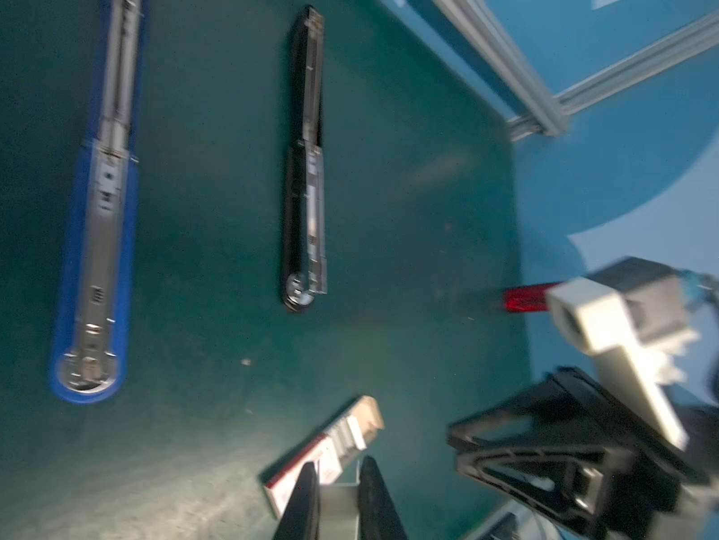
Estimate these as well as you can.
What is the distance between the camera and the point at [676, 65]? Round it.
0.57 m or so.
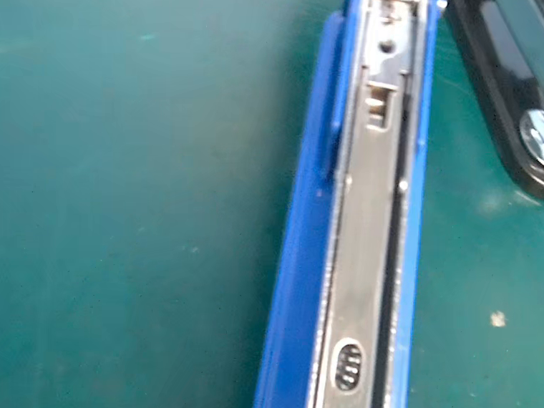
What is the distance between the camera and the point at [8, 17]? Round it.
0.16 m or so.
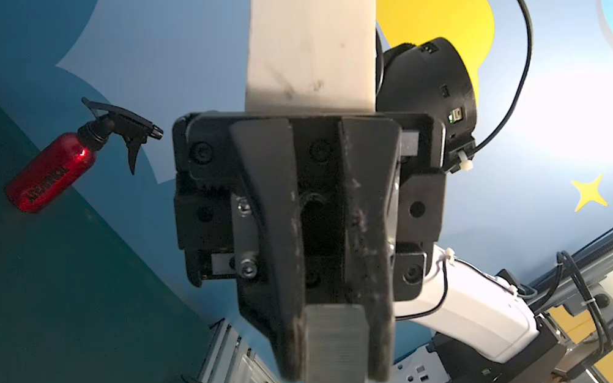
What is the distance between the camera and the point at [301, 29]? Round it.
0.13 m or so.
